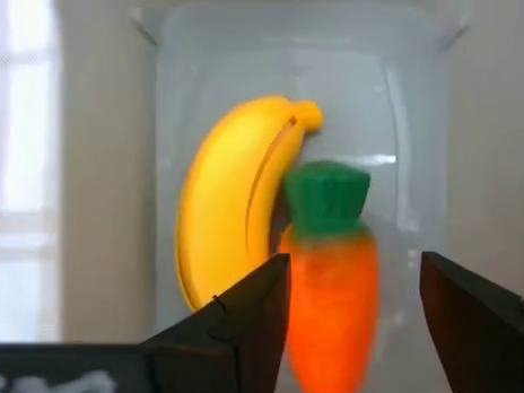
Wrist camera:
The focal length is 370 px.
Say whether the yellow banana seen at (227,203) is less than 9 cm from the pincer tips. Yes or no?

yes

